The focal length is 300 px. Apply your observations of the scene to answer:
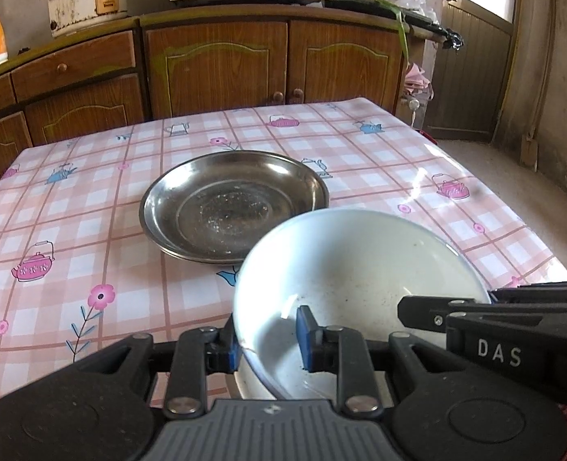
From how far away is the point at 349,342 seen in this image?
90mm

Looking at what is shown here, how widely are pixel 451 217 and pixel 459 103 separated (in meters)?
1.751

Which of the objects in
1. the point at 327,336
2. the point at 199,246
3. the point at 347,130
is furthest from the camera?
the point at 347,130

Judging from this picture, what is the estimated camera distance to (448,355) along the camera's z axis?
0.250ft

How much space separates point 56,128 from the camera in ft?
2.123

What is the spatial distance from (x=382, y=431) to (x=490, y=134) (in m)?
2.503

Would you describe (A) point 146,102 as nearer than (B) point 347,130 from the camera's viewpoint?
No

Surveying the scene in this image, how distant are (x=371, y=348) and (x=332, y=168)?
382 mm

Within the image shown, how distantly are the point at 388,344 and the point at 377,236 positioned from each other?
3.47 inches

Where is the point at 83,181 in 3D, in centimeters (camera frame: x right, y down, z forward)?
(-32.1, -8.4, 40.7)

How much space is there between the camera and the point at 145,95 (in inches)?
27.76

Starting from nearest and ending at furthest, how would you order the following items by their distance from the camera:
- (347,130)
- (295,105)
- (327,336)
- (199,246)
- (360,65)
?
(327,336) → (199,246) → (347,130) → (295,105) → (360,65)

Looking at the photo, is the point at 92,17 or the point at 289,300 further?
the point at 92,17

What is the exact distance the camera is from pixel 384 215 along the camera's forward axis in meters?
0.170

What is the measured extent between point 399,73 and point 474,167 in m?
1.038

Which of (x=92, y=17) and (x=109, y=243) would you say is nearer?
(x=109, y=243)

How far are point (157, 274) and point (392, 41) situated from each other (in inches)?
35.35

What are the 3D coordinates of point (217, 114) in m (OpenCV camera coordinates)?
(-0.139, -0.249, 0.604)

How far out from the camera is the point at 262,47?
692mm

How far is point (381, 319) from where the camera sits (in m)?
0.169

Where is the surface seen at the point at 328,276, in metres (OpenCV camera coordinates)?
(0.027, 0.027, 0.177)

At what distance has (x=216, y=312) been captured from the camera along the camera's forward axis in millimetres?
253

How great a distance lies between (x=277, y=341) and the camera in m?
0.147
